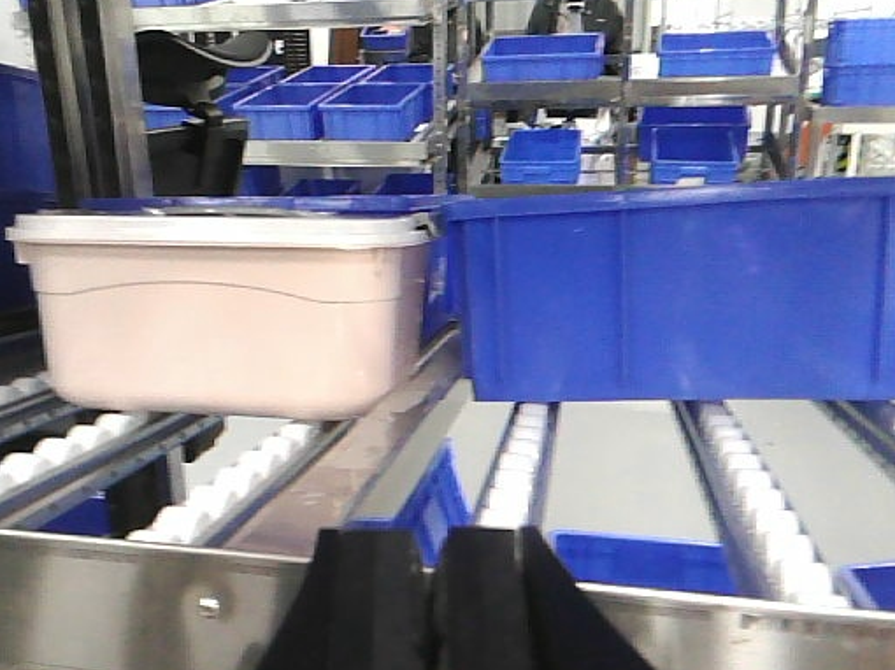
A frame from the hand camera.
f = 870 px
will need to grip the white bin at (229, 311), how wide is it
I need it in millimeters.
154 millimeters

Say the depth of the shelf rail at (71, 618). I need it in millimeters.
397 millimeters

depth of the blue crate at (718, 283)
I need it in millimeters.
668 millimeters

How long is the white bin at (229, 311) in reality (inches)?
11.6 inches

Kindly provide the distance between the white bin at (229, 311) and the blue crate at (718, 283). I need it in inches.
14.6 inches

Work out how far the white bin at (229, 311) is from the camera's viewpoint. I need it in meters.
0.644 meters

